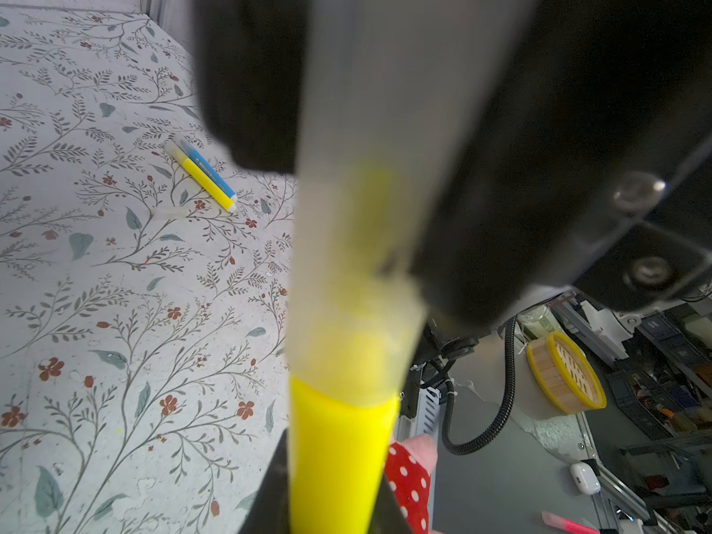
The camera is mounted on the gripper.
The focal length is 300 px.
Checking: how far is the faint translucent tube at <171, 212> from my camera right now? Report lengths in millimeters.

around 349 mm

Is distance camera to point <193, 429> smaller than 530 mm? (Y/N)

Y

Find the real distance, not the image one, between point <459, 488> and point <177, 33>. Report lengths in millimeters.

around 762 mm

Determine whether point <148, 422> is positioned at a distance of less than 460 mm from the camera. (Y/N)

Y

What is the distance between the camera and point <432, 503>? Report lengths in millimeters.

around 74 mm

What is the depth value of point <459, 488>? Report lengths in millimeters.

around 68 mm

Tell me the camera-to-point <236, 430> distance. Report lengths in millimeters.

around 277 mm

